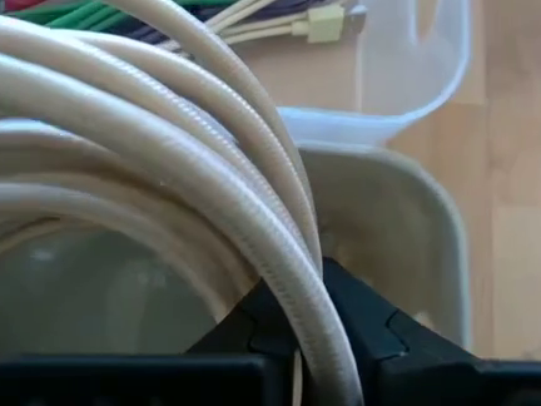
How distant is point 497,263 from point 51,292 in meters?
0.180

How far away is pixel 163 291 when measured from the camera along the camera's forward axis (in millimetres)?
147

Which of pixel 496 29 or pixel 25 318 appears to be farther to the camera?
pixel 496 29

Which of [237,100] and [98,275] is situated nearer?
[237,100]

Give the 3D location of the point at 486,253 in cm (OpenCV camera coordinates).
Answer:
(9.5, 2.2, 17.9)

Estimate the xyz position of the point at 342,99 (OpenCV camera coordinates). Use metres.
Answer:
(0.033, -0.048, 0.189)

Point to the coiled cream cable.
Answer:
[110,138]

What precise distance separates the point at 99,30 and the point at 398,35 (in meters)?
0.138

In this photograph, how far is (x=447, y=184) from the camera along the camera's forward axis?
18.5cm

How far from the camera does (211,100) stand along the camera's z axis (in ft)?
0.245

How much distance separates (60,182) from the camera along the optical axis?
0.093 metres

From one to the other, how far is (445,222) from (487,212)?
9.2 cm

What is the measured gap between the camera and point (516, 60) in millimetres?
198

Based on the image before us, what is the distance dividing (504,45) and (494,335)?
0.451ft

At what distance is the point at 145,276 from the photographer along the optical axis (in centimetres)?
14.6

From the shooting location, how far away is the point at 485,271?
0.177 meters

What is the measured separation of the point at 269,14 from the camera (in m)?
0.185

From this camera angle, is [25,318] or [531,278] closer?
[25,318]
